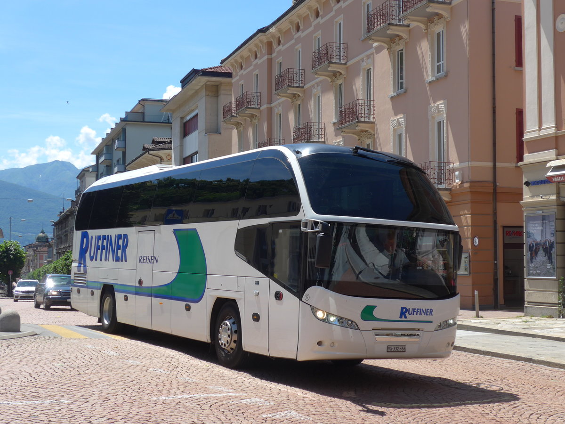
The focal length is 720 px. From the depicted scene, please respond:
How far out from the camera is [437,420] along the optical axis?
24.7ft

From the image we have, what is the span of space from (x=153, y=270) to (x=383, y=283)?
617 cm

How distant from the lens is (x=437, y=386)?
32.5 feet

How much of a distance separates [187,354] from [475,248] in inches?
617

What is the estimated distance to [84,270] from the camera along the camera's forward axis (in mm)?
18109

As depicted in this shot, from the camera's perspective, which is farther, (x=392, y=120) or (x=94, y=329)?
(x=392, y=120)

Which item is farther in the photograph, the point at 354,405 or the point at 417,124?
the point at 417,124

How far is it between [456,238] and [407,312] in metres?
1.54

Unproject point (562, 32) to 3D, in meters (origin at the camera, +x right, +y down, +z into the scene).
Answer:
(8.23, -5.26, 21.19)

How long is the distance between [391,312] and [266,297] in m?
1.86

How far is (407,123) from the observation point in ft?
95.9

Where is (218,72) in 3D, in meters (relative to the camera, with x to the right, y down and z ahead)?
(-4.53, -9.87, 51.25)

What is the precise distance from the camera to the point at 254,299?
1056 centimetres

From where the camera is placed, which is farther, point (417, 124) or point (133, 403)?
point (417, 124)

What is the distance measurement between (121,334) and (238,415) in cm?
969

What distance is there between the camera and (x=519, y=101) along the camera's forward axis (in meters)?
26.5

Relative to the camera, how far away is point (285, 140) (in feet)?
134

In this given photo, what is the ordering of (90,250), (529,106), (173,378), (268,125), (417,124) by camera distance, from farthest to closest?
(268,125) > (417,124) > (529,106) > (90,250) > (173,378)

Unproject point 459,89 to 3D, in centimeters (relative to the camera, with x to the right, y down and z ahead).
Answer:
(642, -443, 2616)

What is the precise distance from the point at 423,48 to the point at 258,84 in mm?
17818

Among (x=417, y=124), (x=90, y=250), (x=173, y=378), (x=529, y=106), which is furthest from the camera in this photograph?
(x=417, y=124)

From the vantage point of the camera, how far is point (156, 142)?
72.8 m

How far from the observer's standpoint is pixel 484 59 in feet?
85.1
